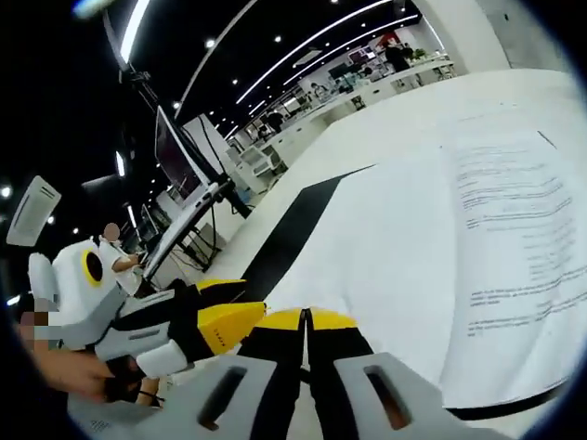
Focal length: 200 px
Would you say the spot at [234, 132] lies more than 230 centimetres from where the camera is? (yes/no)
Yes

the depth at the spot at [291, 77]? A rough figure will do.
492 centimetres

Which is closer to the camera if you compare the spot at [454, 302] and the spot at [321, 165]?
The spot at [454, 302]

